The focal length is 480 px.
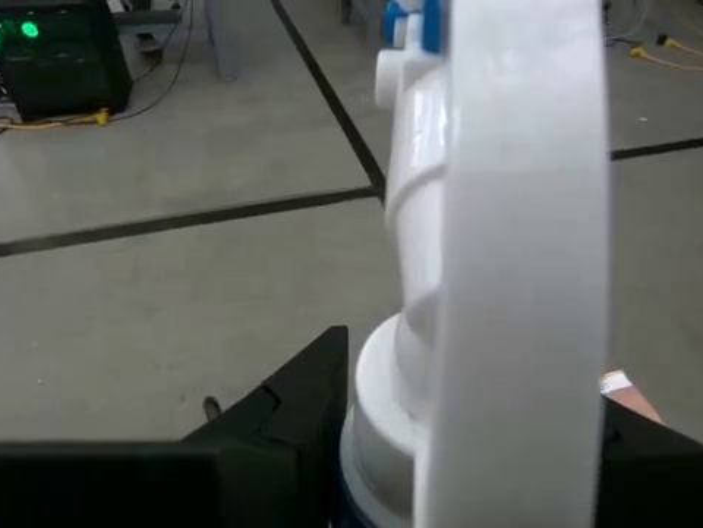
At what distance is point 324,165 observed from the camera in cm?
214.1

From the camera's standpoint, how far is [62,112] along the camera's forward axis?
91.29 inches

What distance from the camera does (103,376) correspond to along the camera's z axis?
1.362 meters

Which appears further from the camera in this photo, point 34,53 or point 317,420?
point 34,53

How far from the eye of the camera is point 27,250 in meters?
1.728

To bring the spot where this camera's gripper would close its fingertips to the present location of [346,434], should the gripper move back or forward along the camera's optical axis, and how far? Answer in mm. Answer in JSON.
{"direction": "back", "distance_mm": 31}

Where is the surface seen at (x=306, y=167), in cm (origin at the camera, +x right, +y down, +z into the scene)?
(-19.6, -42.4, 211.9)

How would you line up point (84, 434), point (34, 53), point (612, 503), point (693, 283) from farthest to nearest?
point (34, 53) > point (693, 283) > point (84, 434) > point (612, 503)

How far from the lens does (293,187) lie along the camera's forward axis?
201.7cm

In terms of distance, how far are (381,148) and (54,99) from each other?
5.107 ft

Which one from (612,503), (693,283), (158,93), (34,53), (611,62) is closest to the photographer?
(612,503)

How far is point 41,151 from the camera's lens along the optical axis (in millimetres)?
2162

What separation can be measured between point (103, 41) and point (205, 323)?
1.571 m

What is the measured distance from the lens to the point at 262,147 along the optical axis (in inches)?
87.71

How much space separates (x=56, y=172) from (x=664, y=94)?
10.598ft

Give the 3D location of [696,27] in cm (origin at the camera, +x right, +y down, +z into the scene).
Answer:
(263.8, -181.0, 353.6)

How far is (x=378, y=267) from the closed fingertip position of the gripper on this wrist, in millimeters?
1580

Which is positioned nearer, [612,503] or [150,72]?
[612,503]

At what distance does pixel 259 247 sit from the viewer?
5.734ft

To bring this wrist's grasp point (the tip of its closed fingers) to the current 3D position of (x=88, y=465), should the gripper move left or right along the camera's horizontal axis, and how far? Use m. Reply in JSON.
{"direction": "left", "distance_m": 0.033}

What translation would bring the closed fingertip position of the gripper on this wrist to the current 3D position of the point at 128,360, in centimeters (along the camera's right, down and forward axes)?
(-66.4, 26.0, 129.0)

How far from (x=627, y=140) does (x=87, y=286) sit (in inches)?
98.15

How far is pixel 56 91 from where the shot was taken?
225.4cm

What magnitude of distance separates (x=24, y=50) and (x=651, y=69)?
3.485 m

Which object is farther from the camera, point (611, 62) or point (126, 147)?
point (611, 62)

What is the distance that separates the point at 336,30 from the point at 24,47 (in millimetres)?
1931

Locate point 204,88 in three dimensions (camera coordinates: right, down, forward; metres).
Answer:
(-0.805, -0.959, 2.630)
